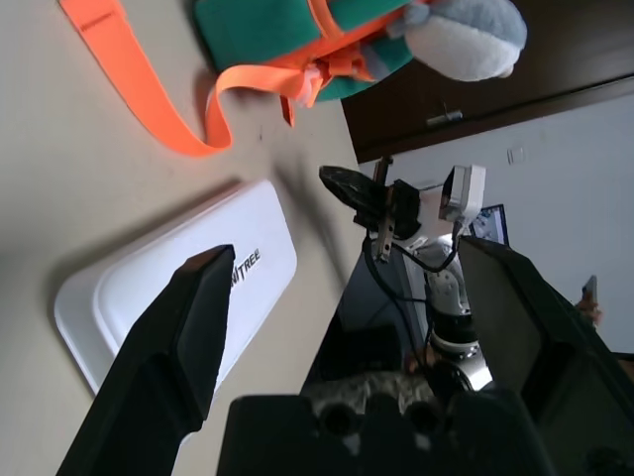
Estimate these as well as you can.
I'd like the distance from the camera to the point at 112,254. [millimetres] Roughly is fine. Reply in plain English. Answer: Seen from the camera, the point at 112,254 lies at a depth of 184 millimetres.
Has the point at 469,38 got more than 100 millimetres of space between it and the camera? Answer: yes
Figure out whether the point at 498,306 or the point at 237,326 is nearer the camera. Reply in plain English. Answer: Between the point at 237,326 and the point at 498,306, the one that comes first in depth is the point at 498,306.
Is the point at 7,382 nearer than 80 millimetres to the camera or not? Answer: no
